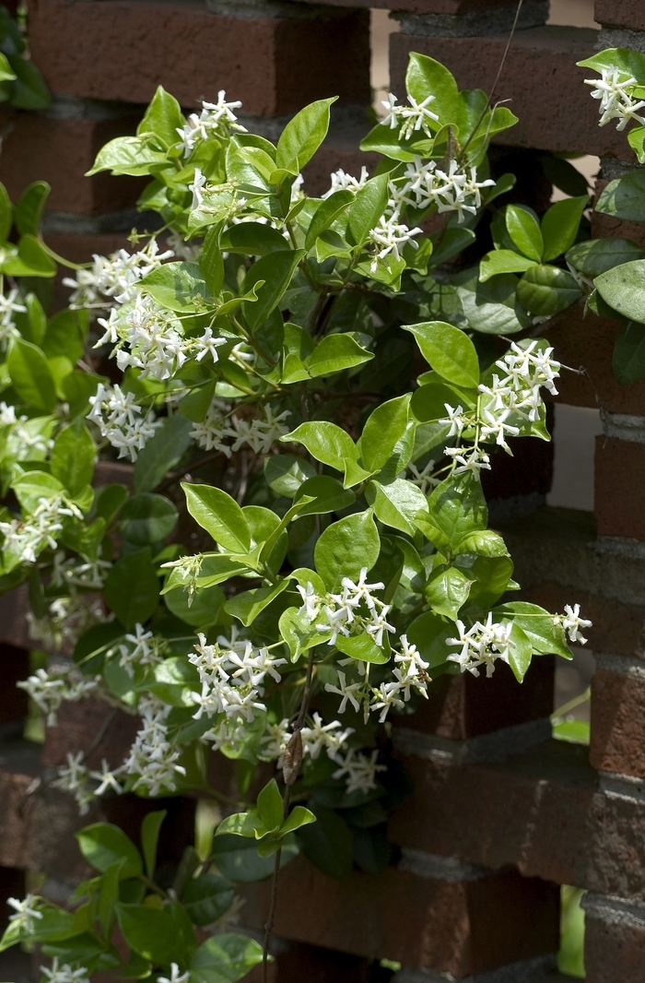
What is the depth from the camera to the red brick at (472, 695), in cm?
202.6
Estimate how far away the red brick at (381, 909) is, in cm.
205.4
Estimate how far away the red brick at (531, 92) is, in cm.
190.6
